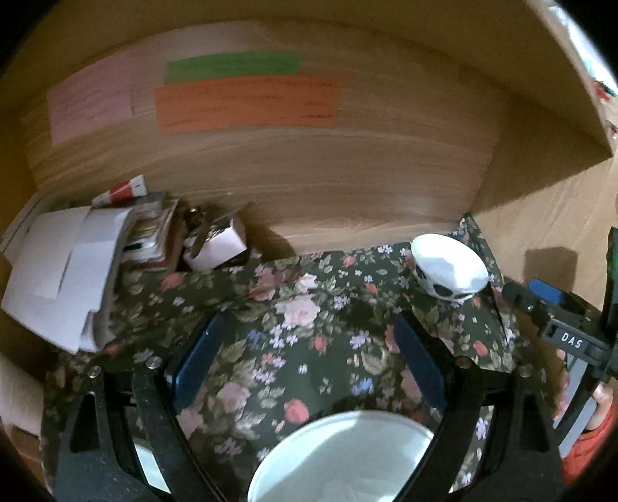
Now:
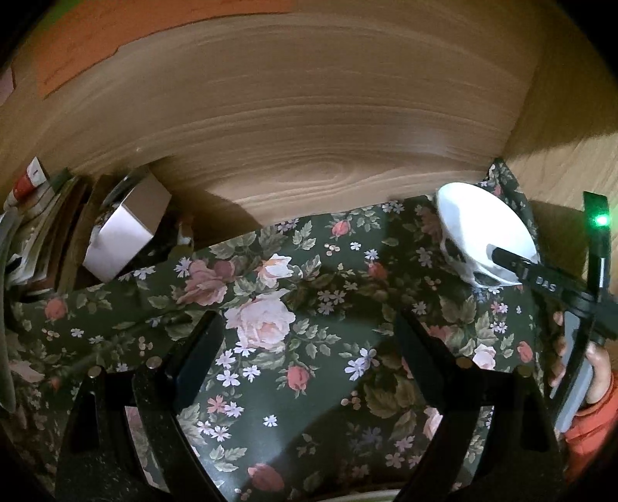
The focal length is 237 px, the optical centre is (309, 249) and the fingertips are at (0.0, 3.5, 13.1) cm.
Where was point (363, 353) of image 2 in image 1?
[361, 333]
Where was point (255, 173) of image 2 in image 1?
[299, 220]
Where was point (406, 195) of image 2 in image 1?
[395, 241]
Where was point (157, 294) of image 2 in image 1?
[241, 283]
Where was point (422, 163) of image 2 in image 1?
[407, 219]
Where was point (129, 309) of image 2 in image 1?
[221, 291]
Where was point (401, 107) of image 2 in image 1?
[395, 184]
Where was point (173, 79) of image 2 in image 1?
[261, 157]
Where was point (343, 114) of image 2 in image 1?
[357, 189]
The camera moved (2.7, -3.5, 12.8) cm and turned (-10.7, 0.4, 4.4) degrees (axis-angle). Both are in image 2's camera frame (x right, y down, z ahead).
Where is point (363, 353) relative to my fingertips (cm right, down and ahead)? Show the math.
Same point in image 1: (361, 333)
Lens distortion: small
With the camera's turn undone = (361, 333) rotated by (10.7, -0.4, -4.4) degrees = (361, 282)
Shift in y = 282 - 353 = -71 px
Pixels from centre = 282 - 249 = 33 px
Depth = (focal length * move down - pixels from centre * move ahead) / shift = (237 * (-3.5) - 33 * 12.8) / (-71) = (-829.5 - 422.4) / (-71) = -1251.9 / (-71) = 17.6 cm
Right of the camera: about 4.4 cm
Down from the camera: about 8.5 cm
From the fingertips = (right, down, depth) - fingertips = (4.4, 8.5, 17.6) - (0.0, 3.5, 13.1) = (4.4, 5.0, 4.5) cm
Between the fingers? no
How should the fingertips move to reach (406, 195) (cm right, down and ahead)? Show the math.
Same point in image 1: (395, 241)
Lens distortion: too large to triangulate
Depth: about 27.8 cm
Right of the camera: about 12.4 cm
Down from the camera: about -6.8 cm
From the fingertips = (right, down, depth) - fingertips = (12.4, -6.8, 27.8) - (0.0, 3.5, 13.1) = (12.4, -10.3, 14.7) cm
Between the fingers? no
